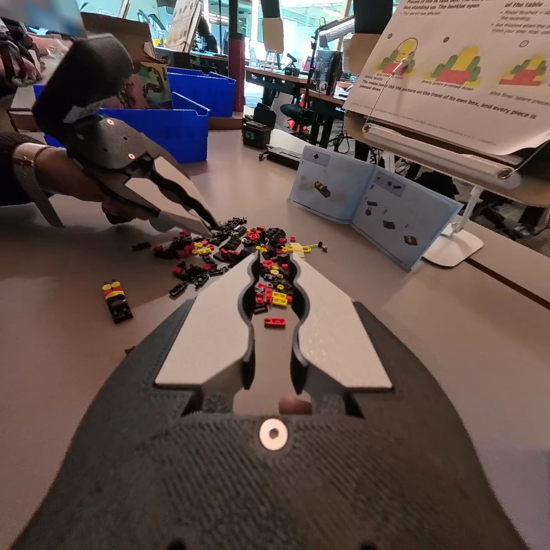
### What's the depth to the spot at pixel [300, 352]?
It's roughly 7.3 centimeters from the lens.

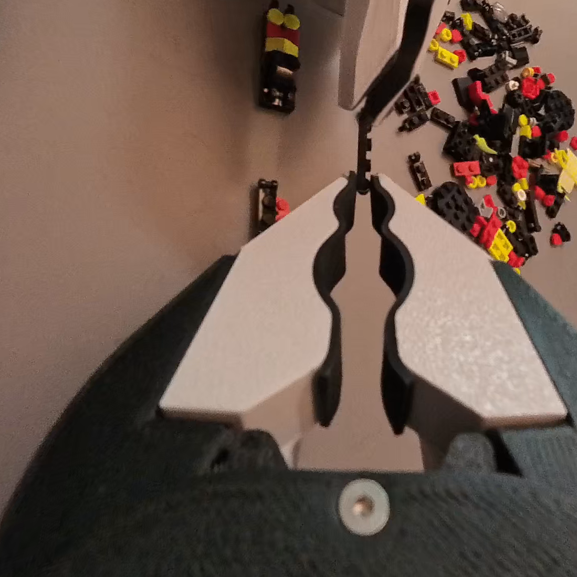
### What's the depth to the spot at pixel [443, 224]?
It's roughly 9.9 centimeters from the lens.

